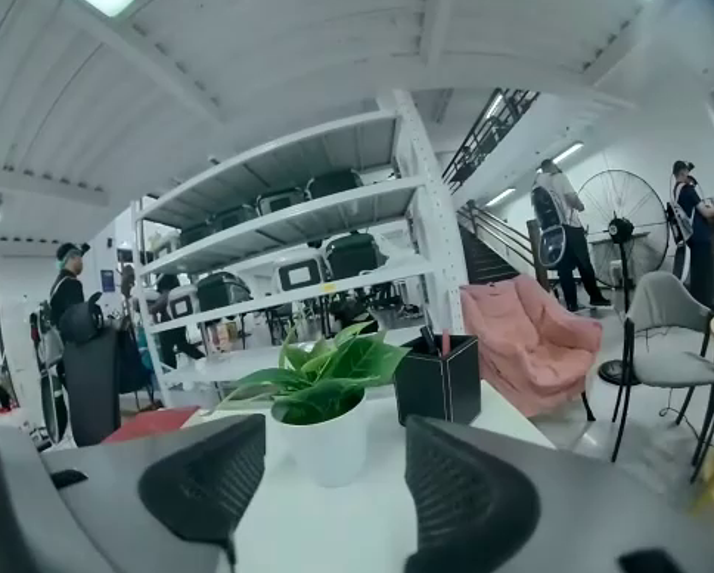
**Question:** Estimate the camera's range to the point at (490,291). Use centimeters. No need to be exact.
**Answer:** That's 150 cm.

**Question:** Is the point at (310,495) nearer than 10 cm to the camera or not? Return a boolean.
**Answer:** False

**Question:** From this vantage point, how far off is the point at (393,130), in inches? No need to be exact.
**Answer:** About 51 in.

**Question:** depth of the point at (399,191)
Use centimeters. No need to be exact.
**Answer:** Roughly 114 cm from the viewpoint.

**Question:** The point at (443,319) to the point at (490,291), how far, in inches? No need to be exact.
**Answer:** Around 16 in, point to point.

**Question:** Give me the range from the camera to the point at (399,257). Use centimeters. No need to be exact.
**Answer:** Maybe 118 cm.

